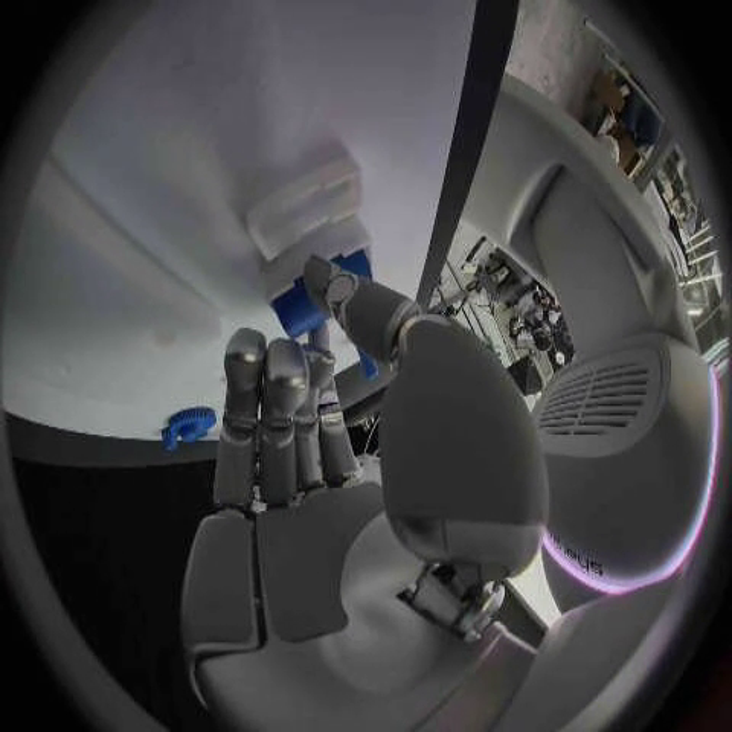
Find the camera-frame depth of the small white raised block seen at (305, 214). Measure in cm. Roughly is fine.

around 9 centimetres

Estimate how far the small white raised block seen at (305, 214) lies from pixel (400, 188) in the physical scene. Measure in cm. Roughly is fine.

around 6 centimetres

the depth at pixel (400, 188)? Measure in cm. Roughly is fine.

around 11 centimetres

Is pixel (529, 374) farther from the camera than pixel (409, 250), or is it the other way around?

pixel (529, 374)

